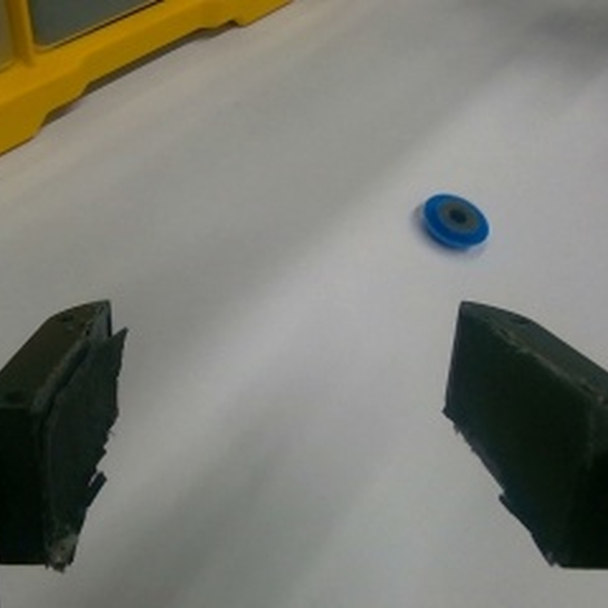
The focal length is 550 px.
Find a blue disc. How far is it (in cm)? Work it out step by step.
Position in the image: (457, 224)
Endpoints: (426, 221), (487, 221)
Size in pixels = 487 − 426 = 61 px
Physical size ≈ 2.8 cm
Depth = focal length × physical size ÷ size in pixels = 550 × 2.8 ÷ 61 = 25.2 cm
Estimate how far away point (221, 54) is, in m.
0.290
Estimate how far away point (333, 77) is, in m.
0.294
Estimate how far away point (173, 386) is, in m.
0.183
